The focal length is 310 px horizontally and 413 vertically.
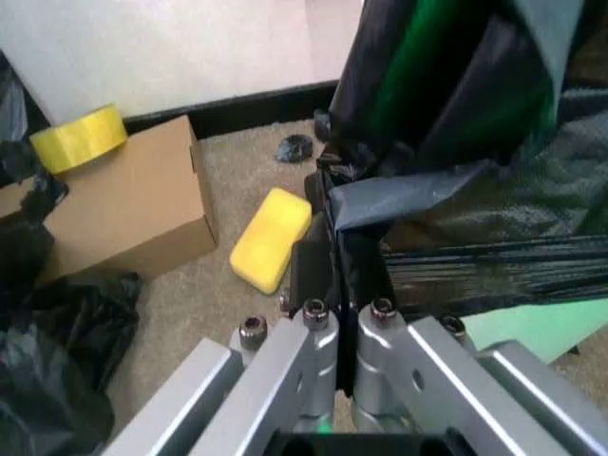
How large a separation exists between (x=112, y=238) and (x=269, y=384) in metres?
0.412

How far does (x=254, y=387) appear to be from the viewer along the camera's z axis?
6.6 cm

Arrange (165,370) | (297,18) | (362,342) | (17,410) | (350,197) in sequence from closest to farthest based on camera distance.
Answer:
(362,342) → (350,197) → (17,410) → (165,370) → (297,18)

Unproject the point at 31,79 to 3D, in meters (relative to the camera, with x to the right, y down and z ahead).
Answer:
(-0.417, -0.173, 0.469)

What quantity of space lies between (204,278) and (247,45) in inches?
10.93

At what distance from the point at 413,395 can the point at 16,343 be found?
36.2 cm

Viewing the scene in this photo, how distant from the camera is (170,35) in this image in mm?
456

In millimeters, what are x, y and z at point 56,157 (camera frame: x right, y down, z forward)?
(-347, -77, 430)

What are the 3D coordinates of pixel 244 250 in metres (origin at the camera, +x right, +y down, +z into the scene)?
(-0.073, 0.020, 0.391)

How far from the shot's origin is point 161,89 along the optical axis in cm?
50.7

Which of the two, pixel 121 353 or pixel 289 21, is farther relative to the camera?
pixel 289 21

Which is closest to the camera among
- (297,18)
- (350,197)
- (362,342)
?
(362,342)

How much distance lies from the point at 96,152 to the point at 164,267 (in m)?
0.177

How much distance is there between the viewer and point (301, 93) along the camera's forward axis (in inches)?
21.28

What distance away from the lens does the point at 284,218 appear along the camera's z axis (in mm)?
408

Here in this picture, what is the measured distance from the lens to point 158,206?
0.418 metres

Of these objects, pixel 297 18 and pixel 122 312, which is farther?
pixel 297 18

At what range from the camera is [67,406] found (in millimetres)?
287

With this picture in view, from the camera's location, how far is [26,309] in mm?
333

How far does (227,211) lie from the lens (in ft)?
1.536

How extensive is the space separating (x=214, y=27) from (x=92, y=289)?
1.047 ft

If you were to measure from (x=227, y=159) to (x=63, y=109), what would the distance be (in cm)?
27.6
